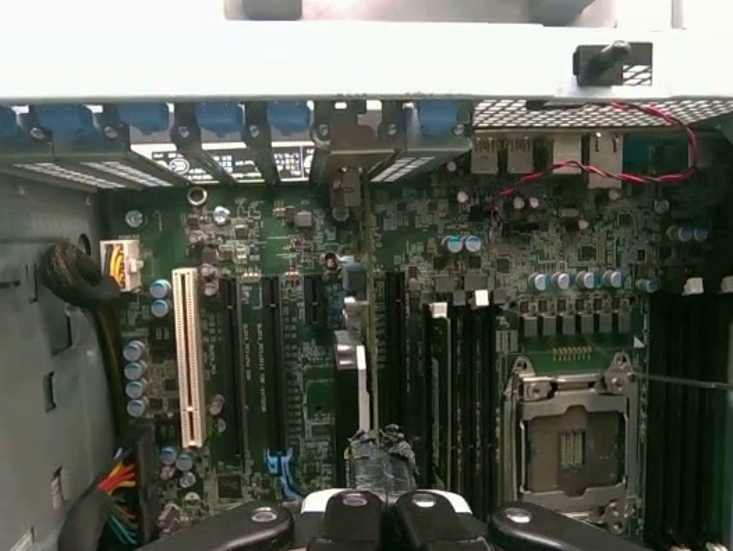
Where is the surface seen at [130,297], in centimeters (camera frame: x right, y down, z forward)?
(-11.6, 1.1, 26.5)

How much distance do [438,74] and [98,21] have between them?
75mm

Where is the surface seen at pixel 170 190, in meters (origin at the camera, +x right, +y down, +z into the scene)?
(-0.095, -0.041, 0.264)

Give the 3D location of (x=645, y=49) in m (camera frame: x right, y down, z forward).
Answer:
(0.066, -0.054, 0.132)

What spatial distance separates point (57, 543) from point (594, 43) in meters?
0.24

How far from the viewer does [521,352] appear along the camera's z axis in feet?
0.95

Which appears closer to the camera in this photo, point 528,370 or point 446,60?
point 446,60

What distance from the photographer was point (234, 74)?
122 mm

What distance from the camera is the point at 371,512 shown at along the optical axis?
104 mm

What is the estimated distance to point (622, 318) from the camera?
29.2 cm

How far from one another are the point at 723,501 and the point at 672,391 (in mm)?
73

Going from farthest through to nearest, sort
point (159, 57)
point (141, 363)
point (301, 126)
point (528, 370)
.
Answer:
point (528, 370), point (141, 363), point (301, 126), point (159, 57)

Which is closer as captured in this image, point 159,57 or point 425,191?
point 159,57

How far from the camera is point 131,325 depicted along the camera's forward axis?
265mm

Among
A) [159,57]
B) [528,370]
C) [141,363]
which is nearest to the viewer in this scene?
[159,57]

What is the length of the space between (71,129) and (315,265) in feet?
0.47

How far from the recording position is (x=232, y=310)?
0.27m

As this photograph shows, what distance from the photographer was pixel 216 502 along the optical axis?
0.28m

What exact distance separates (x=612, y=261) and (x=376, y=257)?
126 millimetres

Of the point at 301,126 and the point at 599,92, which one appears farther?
the point at 301,126

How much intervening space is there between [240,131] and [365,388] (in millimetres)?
107

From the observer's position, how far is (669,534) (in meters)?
0.30

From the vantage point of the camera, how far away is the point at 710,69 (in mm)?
134
